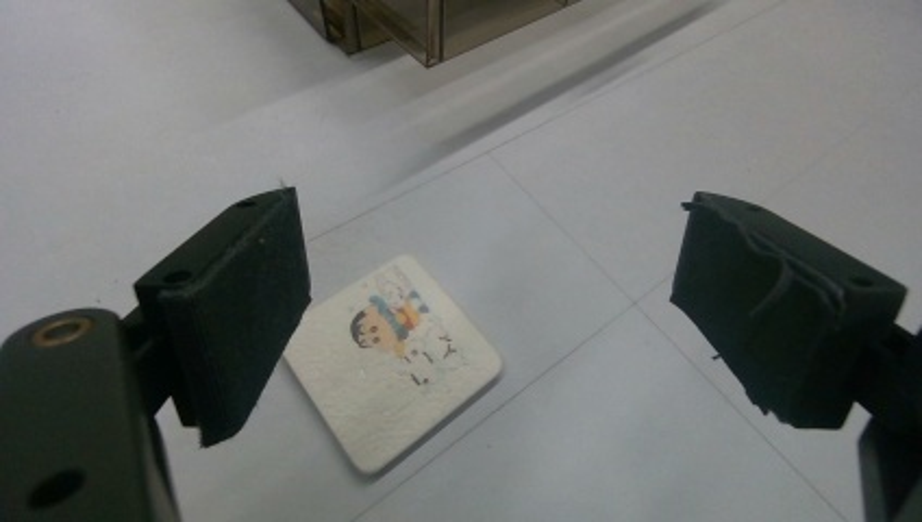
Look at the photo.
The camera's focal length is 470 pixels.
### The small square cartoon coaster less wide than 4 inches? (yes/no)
yes

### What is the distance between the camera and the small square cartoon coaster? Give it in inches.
6 inches

